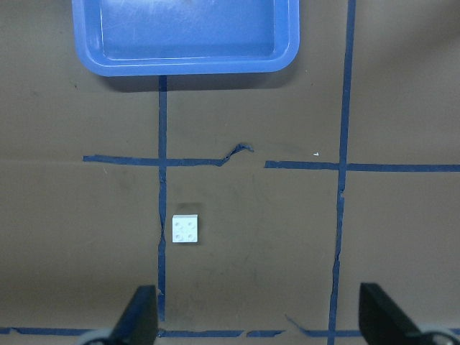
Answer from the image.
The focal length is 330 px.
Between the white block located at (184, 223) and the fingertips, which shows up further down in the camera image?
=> the fingertips
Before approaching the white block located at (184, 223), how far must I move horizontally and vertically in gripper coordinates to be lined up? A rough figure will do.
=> left: 7cm, then down: 4cm
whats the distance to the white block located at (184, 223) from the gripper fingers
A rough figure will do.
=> 28cm
